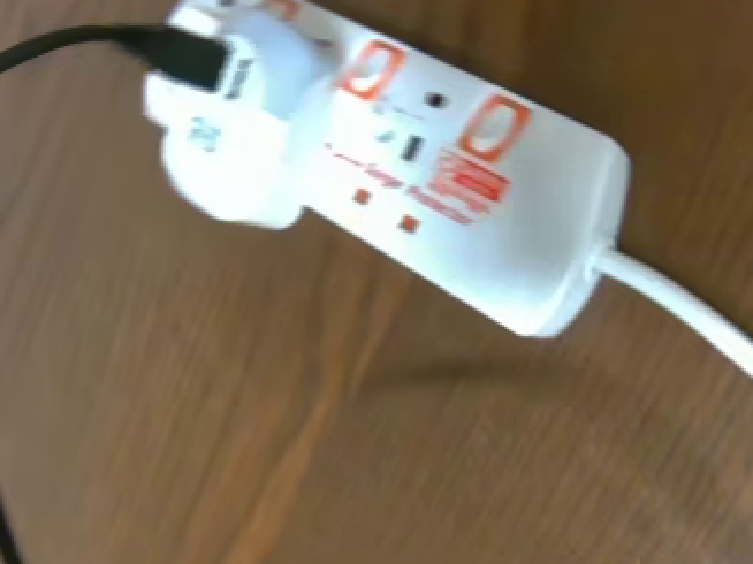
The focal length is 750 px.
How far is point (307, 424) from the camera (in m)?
0.303
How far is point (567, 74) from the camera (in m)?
0.247
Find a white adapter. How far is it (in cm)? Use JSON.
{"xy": [353, 130], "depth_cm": 25.8}
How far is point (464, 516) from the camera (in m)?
0.269
